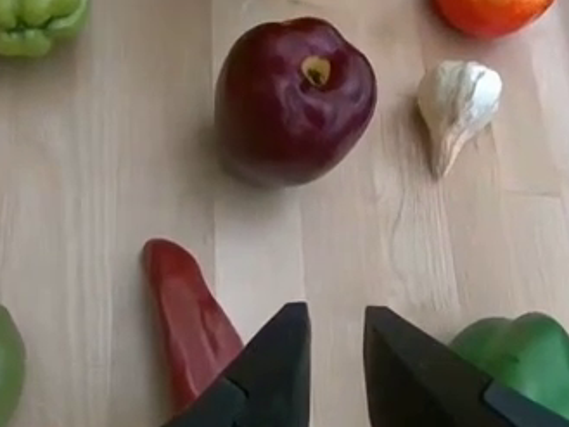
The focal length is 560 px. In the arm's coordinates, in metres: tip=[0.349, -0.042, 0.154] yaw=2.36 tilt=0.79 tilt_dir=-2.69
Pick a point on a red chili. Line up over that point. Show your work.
Red chili: pixel (204, 343)
Going straight down, the gripper lands at: (198, 397)
Offset right in the picture ~ -0.004 m
Offset up in the picture ~ 0.018 m
Picture right, in the arm's axes = (cos(yaw), sin(yaw)) = (cos(2.36), sin(2.36)) = (-0.710, 0.704)
Picture up, in the arm's axes = (-sin(yaw), cos(yaw)) = (-0.704, -0.710)
Move = offset right * picture right + offset up * picture up = -0.004 * (-0.710, 0.704) + 0.018 * (-0.704, -0.710) = (-0.010, -0.016) m
Target = tip + move = (0.349, -0.042) + (-0.010, -0.016) = (0.339, -0.058) m
Distance to move = sqrt((-0.010)**2 + (-0.016)**2) = 0.019 m
Lined up already (within 0.02 m)? 0.019 < 0.02, so yes
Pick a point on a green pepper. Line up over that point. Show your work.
Green pepper: pixel (523, 350)
Going straight down, the gripper lands at: (198, 397)
Offset right in the picture ~ 0.132 m
Offset up in the picture ~ 0.019 m
Picture right, in the arm's axes = (cos(yaw), sin(yaw)) = (cos(2.36), sin(2.36)) = (-0.710, 0.704)
Picture up, in the arm's axes = (-sin(yaw), cos(yaw)) = (-0.704, -0.710)
Move = offset right * picture right + offset up * picture up = 0.132 * (-0.710, 0.704) + 0.019 * (-0.704, -0.710) = (-0.107, 0.079) m
Target = tip + move = (0.349, -0.042) + (-0.107, 0.079) = (0.242, 0.037) m
Distance to move = sqrt((-0.107)**2 + 0.079**2) = 0.133 m
Lined up already (within 0.02 m)? 0.133 >= 0.02, so no
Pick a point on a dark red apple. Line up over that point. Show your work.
Dark red apple: pixel (296, 78)
Going straight down, the gripper lands at: (198, 397)
Offset right in the picture ~ 0.019 m
Offset up in the picture ~ 0.120 m
Picture right, in the arm's axes = (cos(yaw), sin(yaw)) = (cos(2.36), sin(2.36)) = (-0.710, 0.704)
Picture up, in the arm's axes = (-sin(yaw), cos(yaw)) = (-0.704, -0.710)
Move = offset right * picture right + offset up * picture up = 0.019 * (-0.710, 0.704) + 0.120 * (-0.704, -0.710) = (-0.098, -0.072) m
Target = tip + move = (0.349, -0.042) + (-0.098, -0.072) = (0.251, -0.114) m
Distance to move = sqrt((-0.098)**2 + (-0.072)**2) = 0.122 m
Lined up already (within 0.02 m)? 0.122 >= 0.02, so no
